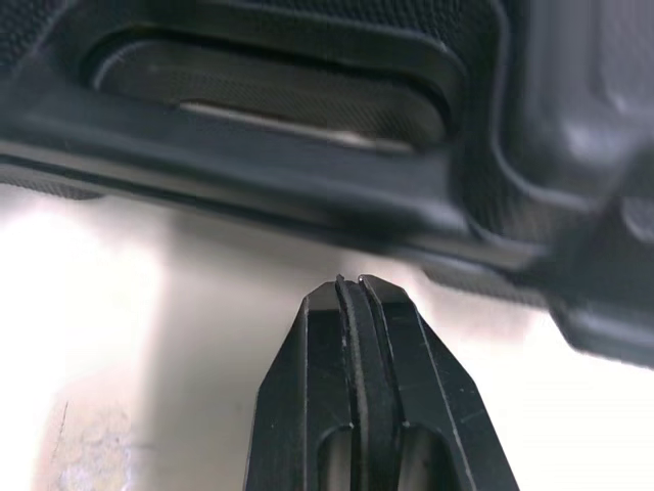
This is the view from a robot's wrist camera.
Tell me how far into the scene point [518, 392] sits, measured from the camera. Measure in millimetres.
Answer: roughly 99 millimetres
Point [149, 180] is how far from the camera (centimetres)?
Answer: roughly 6.6 centimetres
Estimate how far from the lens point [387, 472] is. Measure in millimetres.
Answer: roughly 58 millimetres
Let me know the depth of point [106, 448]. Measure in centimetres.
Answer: roughly 9.6 centimetres
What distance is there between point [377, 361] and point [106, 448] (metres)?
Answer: roughly 0.076 metres
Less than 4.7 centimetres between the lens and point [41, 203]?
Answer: no
